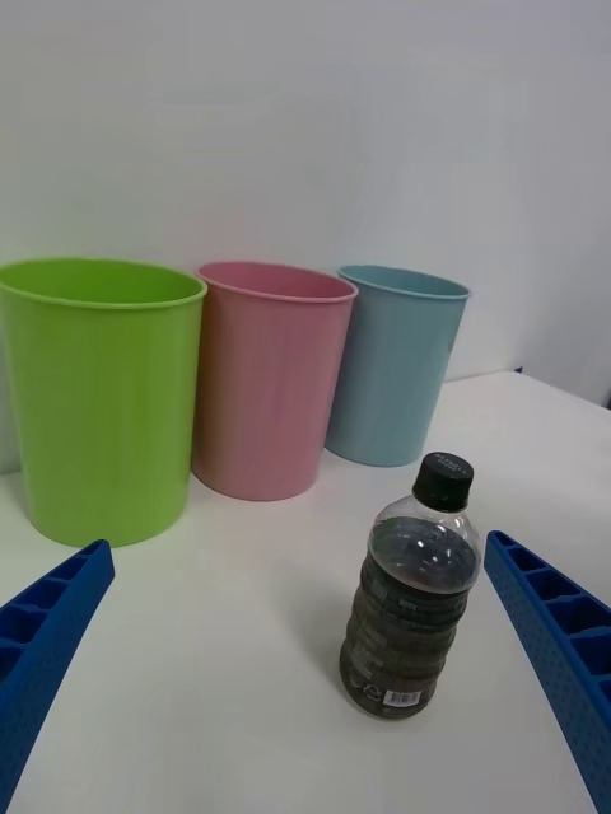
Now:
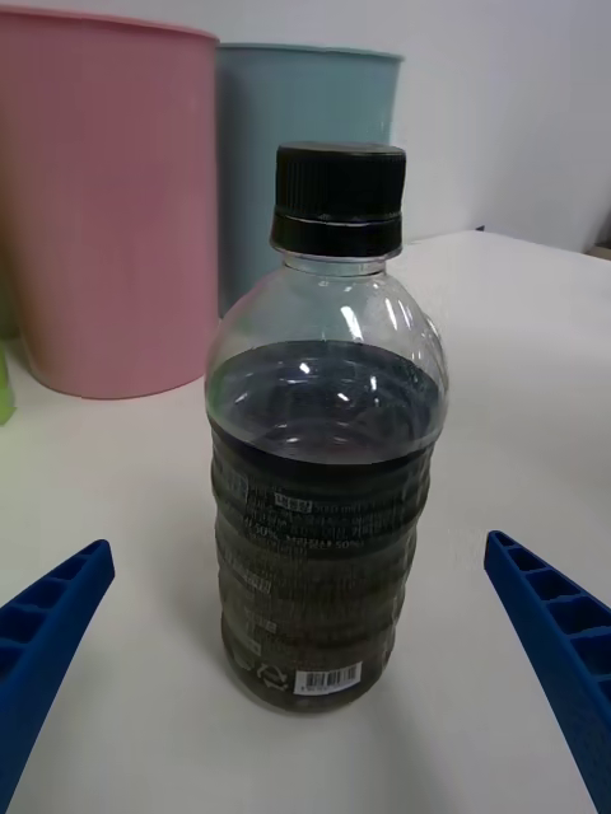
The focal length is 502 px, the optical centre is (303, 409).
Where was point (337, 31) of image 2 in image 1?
[424, 243]
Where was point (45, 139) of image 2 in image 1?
[255, 353]
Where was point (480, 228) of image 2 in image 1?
[518, 369]
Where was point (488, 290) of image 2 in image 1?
[518, 436]
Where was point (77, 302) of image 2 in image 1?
[245, 439]
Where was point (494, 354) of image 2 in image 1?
[517, 497]
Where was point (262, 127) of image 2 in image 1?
[372, 332]
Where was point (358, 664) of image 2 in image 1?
[418, 692]
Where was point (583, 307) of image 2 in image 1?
[593, 461]
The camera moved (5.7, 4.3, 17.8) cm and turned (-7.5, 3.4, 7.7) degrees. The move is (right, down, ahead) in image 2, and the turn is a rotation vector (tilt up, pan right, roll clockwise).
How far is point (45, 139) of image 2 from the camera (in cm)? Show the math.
Same point in image 1: (255, 353)
Lens distortion: small
Corrected for the turn = (255, 353) rotated by (7.5, -3.4, -7.7) degrees = (212, 294)
Shift in x = 212 - 45 = 167 px
Pixels from centre = 212 - 303 = -91 px
Depth = (focal length * move right - pixels from centre * move ahead) / shift = (502 * 5.7 - (-91) * 17.8) / 167 = (2861.4 - (-1619.8)) / 167 = 4481.2 / 167 = 26.8 cm
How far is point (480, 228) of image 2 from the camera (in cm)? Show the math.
Same point in image 1: (518, 369)
Lens distortion: small
Corrected for the turn = (518, 369) rotated by (7.5, -3.4, -7.7) degrees = (476, 277)
Shift in y = 277 - 228 = 49 px
Pixels from centre = 277 - 409 = -132 px
Depth = (focal length * move down - pixels from centre * move ahead) / shift = (502 * 4.3 - (-132) * 17.8) / 49 = (2158.6 - (-2349.6)) / 49 = 4508.2 / 49 = 92.0 cm
